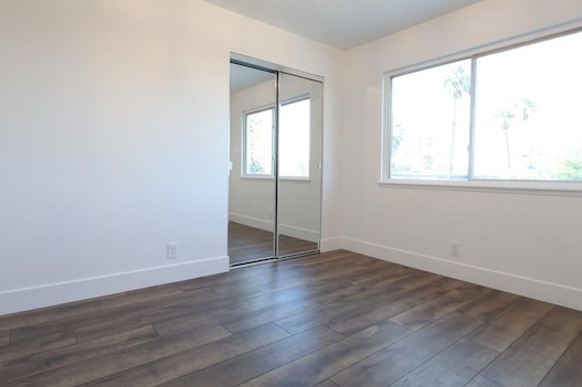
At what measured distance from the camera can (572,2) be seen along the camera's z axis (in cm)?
228

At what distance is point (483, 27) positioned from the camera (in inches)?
109

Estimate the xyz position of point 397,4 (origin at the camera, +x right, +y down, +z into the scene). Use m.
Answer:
(0.99, -1.76, 2.87)

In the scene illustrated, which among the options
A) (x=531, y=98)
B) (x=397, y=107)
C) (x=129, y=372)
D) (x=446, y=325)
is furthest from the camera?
(x=397, y=107)

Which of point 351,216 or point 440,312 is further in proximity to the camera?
point 351,216

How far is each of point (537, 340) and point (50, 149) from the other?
3478mm

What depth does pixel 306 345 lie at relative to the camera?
6.06 ft

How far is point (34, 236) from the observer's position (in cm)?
229

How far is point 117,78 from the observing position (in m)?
2.54

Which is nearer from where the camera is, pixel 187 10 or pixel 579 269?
pixel 579 269

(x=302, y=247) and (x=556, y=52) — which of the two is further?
(x=302, y=247)

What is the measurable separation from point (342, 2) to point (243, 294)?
2.74 m

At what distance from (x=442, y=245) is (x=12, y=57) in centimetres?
382

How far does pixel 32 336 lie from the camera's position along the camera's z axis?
1.92m

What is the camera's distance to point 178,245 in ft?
9.59

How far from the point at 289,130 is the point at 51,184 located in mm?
2474

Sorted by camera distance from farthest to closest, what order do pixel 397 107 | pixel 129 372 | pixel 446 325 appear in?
pixel 397 107 → pixel 446 325 → pixel 129 372

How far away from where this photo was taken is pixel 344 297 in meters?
2.57

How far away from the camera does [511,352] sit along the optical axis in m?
1.79

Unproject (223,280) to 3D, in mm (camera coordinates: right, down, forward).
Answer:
(-618, 799, 2954)

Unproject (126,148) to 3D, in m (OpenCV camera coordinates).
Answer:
(-1.35, -0.37, 2.61)

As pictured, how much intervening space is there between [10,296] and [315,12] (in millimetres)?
3393

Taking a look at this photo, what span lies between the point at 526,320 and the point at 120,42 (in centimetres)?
366
